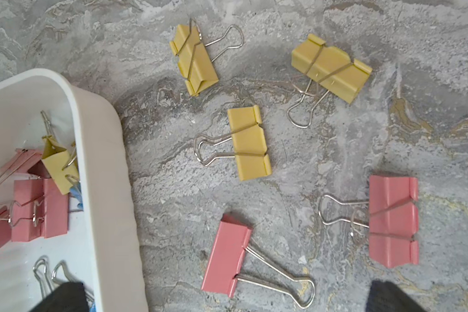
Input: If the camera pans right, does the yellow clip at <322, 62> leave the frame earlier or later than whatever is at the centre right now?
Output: later
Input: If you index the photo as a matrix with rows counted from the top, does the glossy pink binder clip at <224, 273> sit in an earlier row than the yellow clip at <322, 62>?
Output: no
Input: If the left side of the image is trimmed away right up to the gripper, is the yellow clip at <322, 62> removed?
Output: no
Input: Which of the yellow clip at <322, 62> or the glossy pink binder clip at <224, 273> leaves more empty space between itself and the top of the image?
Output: the glossy pink binder clip
